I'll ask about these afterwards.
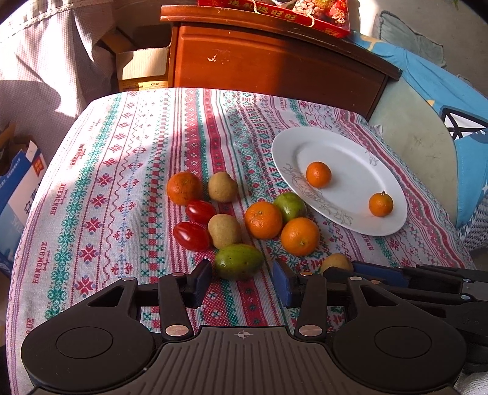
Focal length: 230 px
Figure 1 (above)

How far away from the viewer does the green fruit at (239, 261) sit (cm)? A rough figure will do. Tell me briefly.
Looks like 16 cm.
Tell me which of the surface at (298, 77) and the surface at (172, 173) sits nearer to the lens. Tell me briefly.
The surface at (172, 173) sits closer.
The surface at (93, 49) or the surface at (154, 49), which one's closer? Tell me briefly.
The surface at (93, 49) is nearer the lens.
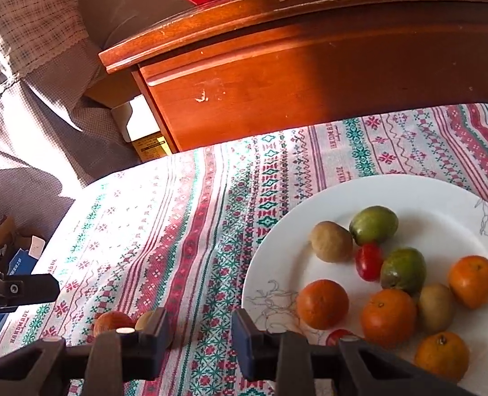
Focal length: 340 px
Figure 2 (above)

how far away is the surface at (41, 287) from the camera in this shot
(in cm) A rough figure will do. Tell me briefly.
It's about 15 cm away.
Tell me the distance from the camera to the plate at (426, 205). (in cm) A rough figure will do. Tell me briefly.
That's 24 cm.
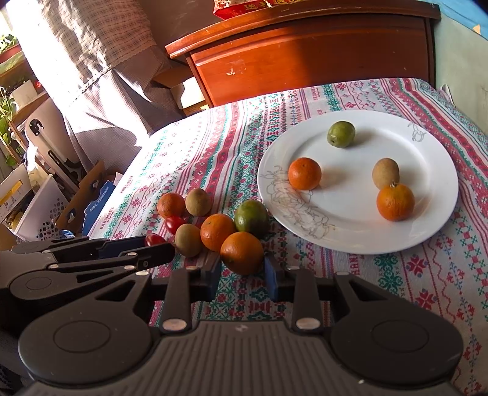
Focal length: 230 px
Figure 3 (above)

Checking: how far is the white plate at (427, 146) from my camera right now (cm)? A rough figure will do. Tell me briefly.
The camera is 17 cm from the white plate at (427, 146).
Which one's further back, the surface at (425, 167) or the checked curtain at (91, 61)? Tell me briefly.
The checked curtain at (91, 61), I'd say.
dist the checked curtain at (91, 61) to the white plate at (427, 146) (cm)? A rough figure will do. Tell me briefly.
roughly 68 cm
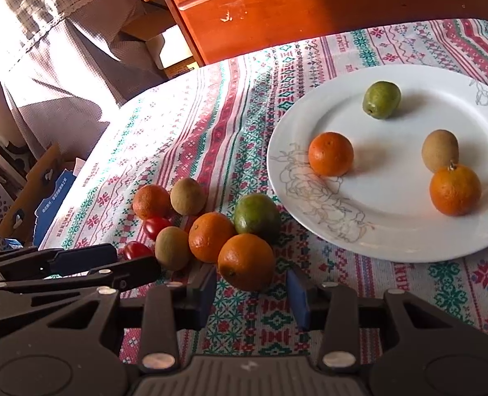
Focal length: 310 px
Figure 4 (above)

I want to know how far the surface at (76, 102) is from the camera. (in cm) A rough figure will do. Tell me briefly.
The depth is 54 cm.
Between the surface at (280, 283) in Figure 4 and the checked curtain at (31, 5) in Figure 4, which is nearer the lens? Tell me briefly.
That's the surface at (280, 283) in Figure 4.
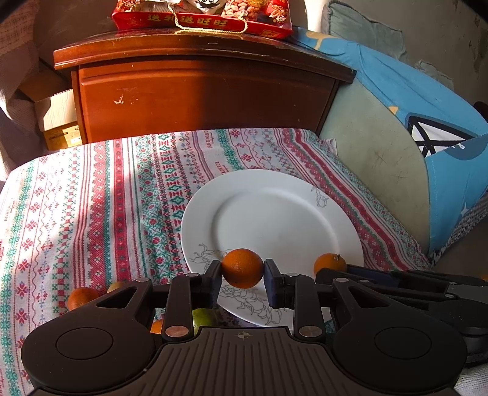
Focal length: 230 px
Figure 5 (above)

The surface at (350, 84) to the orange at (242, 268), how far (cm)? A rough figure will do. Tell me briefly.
I get 41 cm.
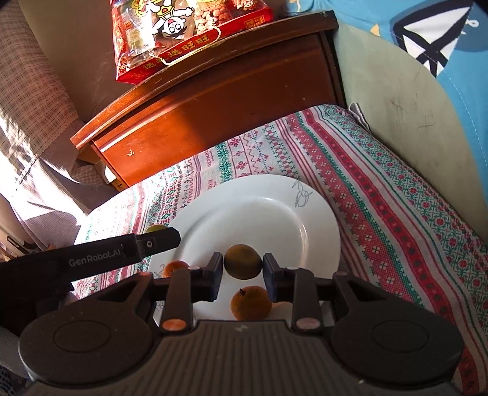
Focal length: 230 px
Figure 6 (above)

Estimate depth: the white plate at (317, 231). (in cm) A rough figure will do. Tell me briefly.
19 cm from the camera.
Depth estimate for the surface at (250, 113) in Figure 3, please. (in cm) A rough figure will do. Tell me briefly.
The surface at (250, 113) in Figure 3 sits about 36 cm away.
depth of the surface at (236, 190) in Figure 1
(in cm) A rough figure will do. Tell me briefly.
Around 21 cm.
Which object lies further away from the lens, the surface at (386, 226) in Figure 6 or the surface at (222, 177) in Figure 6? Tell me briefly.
The farther one is the surface at (222, 177) in Figure 6.
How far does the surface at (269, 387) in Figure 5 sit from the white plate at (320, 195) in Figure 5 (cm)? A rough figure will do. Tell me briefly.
They're about 28 cm apart.
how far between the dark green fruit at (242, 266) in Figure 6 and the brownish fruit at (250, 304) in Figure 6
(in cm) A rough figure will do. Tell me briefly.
The distance is about 4 cm.
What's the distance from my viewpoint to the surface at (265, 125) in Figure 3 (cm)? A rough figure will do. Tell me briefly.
Roughly 31 cm.
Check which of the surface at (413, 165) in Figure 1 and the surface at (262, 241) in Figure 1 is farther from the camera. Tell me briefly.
That would be the surface at (413, 165) in Figure 1.
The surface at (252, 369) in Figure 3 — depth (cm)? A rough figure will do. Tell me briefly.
I'd estimate 4 cm.
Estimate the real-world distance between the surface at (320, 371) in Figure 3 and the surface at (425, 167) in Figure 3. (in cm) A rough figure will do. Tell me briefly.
Straight line: 22 cm.
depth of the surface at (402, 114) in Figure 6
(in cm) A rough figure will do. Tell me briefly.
Approximately 19 cm.
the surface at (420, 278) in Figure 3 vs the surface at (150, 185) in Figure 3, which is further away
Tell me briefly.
That's the surface at (150, 185) in Figure 3.
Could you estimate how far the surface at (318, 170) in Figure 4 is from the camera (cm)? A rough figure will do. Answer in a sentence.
The camera is 20 cm from the surface at (318, 170) in Figure 4.
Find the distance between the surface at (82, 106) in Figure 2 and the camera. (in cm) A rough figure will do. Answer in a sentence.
The camera is 53 cm from the surface at (82, 106) in Figure 2.
